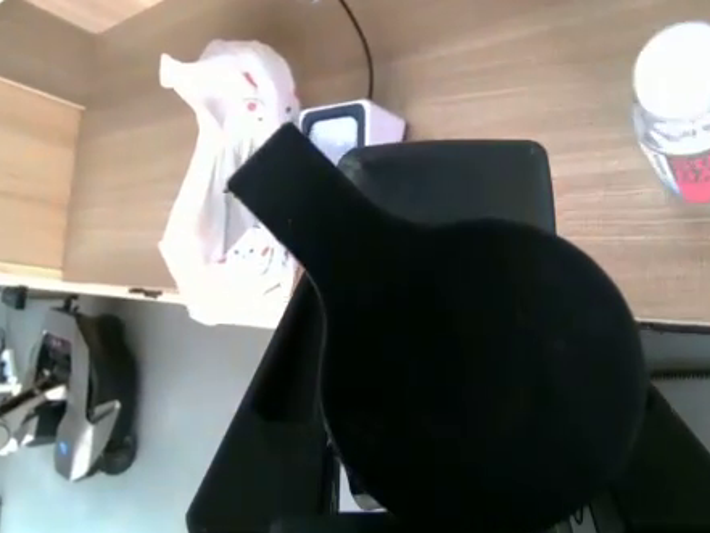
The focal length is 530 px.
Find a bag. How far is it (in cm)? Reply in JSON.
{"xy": [231, 264], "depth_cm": 54.2}
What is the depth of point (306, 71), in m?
0.644
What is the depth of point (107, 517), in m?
1.969
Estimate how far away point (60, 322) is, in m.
2.094
